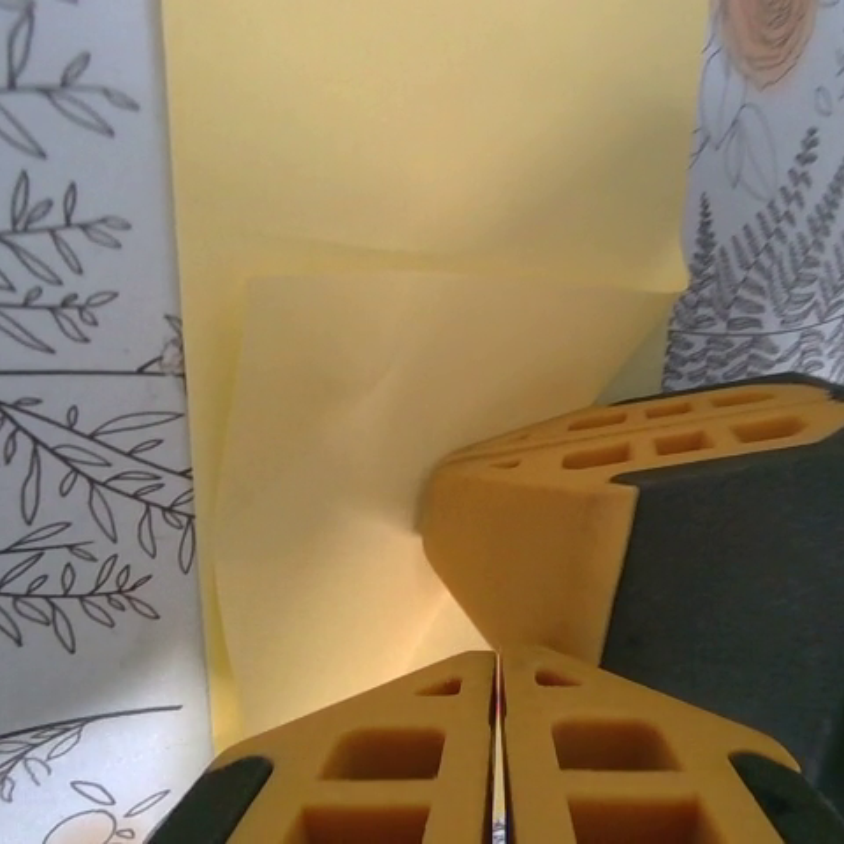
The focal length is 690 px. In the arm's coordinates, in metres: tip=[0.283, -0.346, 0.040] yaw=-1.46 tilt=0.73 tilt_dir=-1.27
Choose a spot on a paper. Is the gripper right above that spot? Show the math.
Paper: at (494, 141)
Going straight down, the gripper lands at: (381, 593)
Error right in the image ≈ 0.024 m
Error up in the image ≈ 0.071 m
Image right, in the arm's axes = (cos(yaw), sin(yaw)) = (cos(-1.46), sin(-1.46)) = (0.111, -0.994)
Image up, in the arm's axes = (-sin(yaw), cos(yaw)) = (0.994, 0.111)
Move = error right × image right + error up × image up = 0.024 × (0.111, -0.994) + 0.071 × (0.994, 0.111) = (0.073, -0.016) m
Goal = tip + move = (0.283, -0.346) + (0.073, -0.016) = (0.356, -0.362) m
Distance to move = √(0.073² + (-0.016)²) = 0.075 m
Lined up (within 0.02 m)? 0.075 ≥ 0.02, so no
